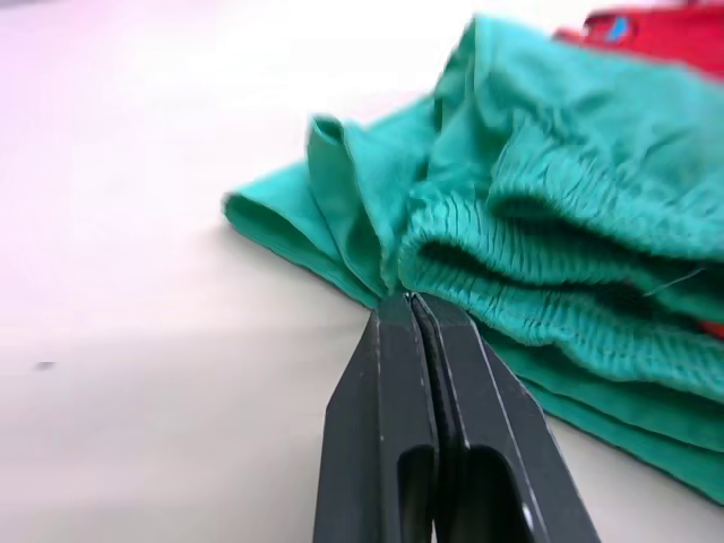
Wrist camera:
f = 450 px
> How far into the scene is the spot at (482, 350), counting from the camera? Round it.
It's 0.07 m away.
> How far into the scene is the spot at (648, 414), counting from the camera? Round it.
It's 0.10 m away.
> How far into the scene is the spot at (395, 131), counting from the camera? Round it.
It's 0.16 m away.
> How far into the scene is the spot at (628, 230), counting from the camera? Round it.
It's 0.10 m away.
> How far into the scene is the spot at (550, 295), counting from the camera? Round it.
It's 0.11 m away.
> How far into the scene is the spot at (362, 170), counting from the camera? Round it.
It's 0.12 m away.
